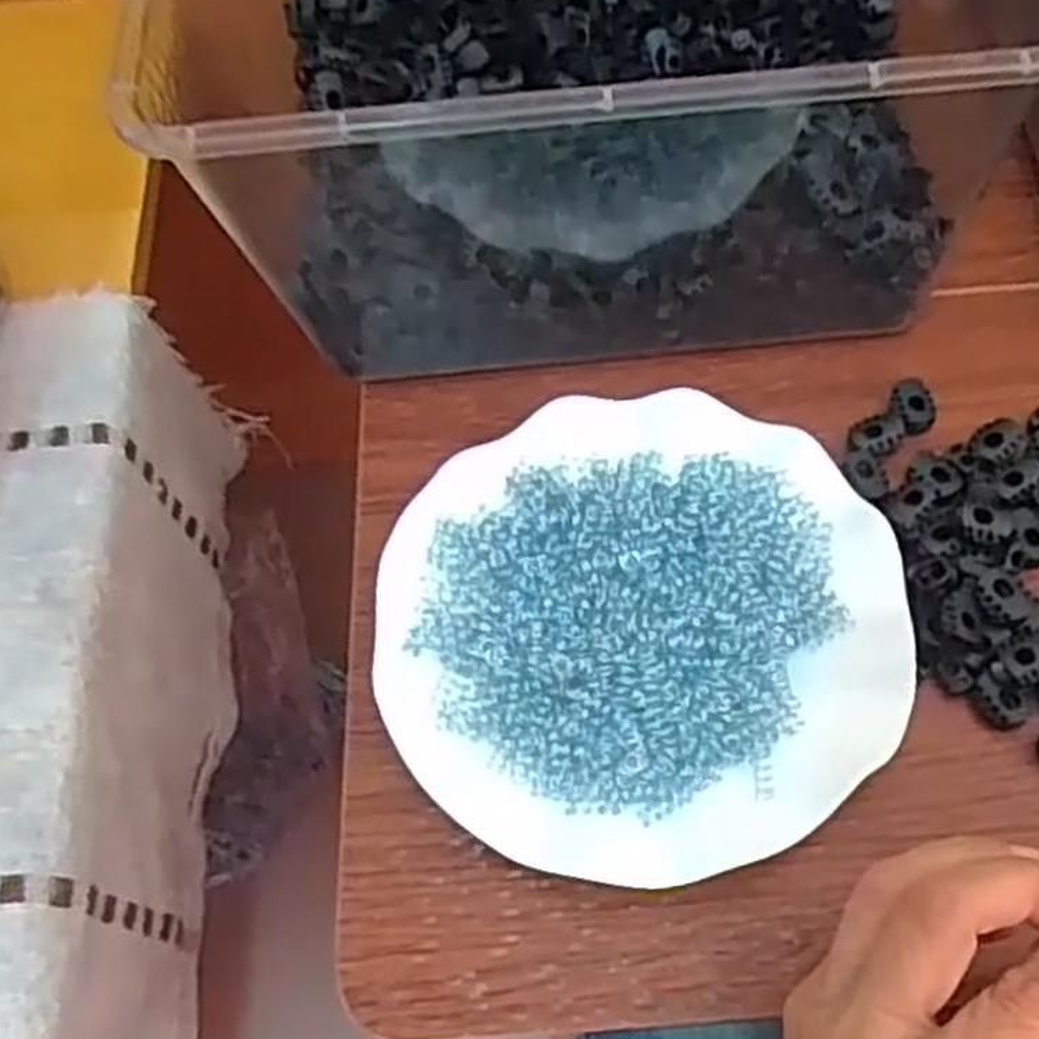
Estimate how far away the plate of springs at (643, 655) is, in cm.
38.7
